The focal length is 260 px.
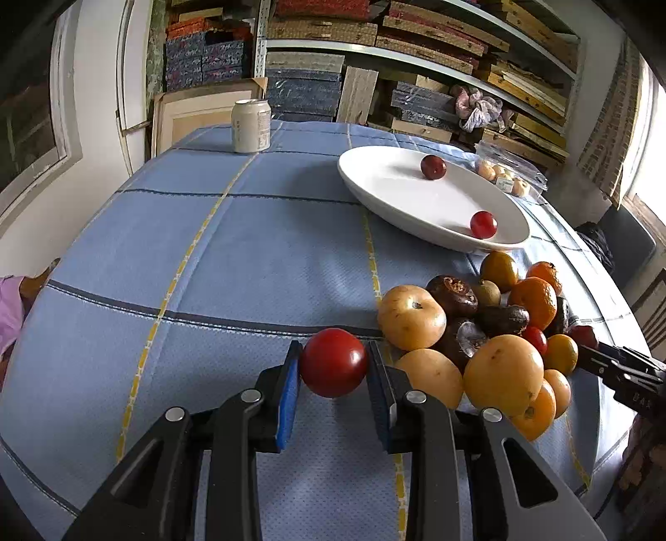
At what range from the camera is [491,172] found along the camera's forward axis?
1.409 ft

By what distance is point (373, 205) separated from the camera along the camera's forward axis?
8.92 inches

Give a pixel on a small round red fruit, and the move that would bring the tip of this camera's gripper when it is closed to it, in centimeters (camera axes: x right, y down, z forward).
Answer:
(333, 362), offset (0.0, -0.2, -2.8)

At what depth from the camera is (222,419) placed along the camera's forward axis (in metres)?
0.063

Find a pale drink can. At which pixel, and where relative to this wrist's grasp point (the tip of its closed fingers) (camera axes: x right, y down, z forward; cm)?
(251, 126), offset (-12.7, -27.4, 19.2)

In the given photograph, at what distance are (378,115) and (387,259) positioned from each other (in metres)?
1.398

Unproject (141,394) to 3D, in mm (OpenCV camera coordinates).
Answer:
(-114, 66, 109)

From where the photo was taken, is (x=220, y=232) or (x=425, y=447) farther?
(x=220, y=232)

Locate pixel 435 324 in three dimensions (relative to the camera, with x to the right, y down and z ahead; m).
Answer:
(0.060, 0.025, 0.143)

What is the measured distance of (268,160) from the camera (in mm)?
341

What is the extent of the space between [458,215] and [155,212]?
1.176 feet

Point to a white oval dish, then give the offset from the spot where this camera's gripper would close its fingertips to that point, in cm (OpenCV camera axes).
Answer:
[396, 196], offset (7.5, -14.0, 16.2)

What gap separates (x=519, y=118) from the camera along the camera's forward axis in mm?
926

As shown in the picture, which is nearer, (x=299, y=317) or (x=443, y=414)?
(x=443, y=414)

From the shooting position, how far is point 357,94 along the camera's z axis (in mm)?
1050

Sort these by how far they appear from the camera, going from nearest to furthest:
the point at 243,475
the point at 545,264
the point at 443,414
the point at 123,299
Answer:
the point at 243,475 < the point at 443,414 < the point at 123,299 < the point at 545,264

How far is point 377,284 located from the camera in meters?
0.195

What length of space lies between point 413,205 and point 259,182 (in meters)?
0.189

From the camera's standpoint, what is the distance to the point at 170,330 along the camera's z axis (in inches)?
5.61

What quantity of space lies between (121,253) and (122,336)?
93 millimetres
